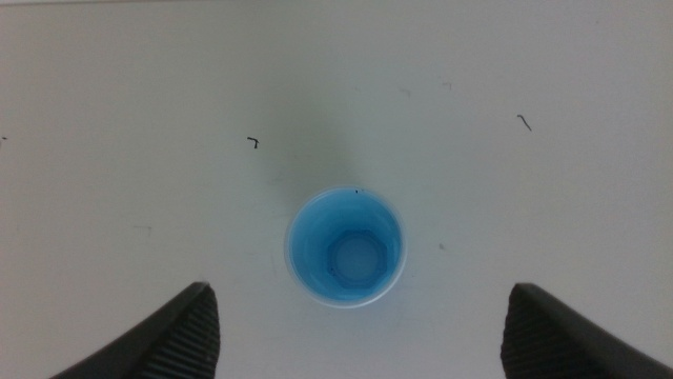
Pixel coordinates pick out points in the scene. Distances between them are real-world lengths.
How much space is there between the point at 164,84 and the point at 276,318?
0.22 meters

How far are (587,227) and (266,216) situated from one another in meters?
0.24

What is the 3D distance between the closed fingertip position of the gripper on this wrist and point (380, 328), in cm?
23.4

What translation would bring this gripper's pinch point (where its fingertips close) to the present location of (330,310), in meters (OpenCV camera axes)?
(-0.011, 0.057, 0.230)

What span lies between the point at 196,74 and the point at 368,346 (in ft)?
0.87

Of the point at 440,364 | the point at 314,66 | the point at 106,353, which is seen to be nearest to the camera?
the point at 106,353

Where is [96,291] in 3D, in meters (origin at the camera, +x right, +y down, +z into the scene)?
(-0.186, 0.079, 0.370)

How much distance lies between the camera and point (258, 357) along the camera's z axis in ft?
1.14

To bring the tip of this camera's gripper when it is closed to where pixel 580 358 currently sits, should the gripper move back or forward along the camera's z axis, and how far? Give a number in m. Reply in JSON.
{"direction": "back", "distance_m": 0.034}

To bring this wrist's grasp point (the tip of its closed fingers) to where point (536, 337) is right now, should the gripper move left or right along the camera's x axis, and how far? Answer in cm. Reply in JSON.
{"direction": "right", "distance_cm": 3.5}

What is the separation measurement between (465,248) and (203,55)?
0.896ft

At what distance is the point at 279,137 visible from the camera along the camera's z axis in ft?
1.28

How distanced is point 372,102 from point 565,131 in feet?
0.48

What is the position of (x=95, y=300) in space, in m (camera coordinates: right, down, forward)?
(-0.186, 0.086, 0.369)

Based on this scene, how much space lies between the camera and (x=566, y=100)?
36.6cm

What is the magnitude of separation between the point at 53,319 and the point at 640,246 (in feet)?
1.42

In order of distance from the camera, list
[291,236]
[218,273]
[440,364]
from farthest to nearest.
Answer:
[218,273]
[440,364]
[291,236]

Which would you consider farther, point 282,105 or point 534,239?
point 282,105

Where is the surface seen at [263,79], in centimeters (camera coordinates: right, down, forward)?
(-6.2, -9.3, 40.5)

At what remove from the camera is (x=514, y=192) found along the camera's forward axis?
1.158ft

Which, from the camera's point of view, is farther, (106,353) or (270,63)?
(270,63)

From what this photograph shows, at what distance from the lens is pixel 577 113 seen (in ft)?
1.19

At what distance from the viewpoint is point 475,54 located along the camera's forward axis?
38.6cm

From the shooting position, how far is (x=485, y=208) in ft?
1.16

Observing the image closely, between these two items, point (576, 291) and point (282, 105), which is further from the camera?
point (282, 105)

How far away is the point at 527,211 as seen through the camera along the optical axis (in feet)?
1.14

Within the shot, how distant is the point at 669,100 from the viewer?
0.36 m
